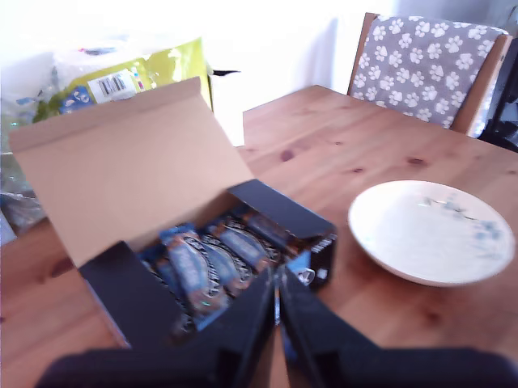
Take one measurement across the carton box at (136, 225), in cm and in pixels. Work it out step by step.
Actual size ≈ 22.4 cm
Opposite edges: (73, 260), (246, 166)
Size in the image = √((246 − 73)² + (260 − 166)²) = 197 px
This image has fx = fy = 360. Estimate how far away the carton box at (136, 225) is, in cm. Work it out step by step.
Distance from the camera = focal length × actual size / size in the image = 360 × 22.4 / 197 = 40.9 cm
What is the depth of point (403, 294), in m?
0.418
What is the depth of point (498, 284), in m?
0.428
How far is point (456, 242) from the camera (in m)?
0.464
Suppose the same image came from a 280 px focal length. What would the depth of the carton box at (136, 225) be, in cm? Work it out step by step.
Distance from the camera = focal length × actual size / size in the image = 280 × 22.4 / 197 = 31.8 cm
